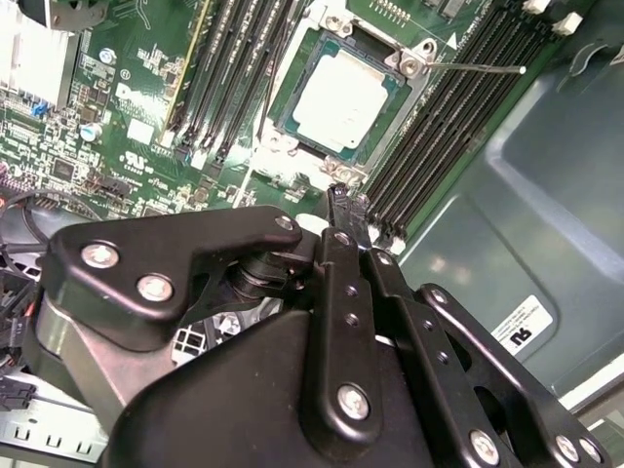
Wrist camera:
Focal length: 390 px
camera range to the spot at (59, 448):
0.253 m
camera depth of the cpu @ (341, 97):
0.209 m
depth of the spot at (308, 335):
0.083 m
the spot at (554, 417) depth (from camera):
0.090 m
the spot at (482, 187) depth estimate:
0.222 m
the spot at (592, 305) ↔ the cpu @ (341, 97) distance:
0.149 m
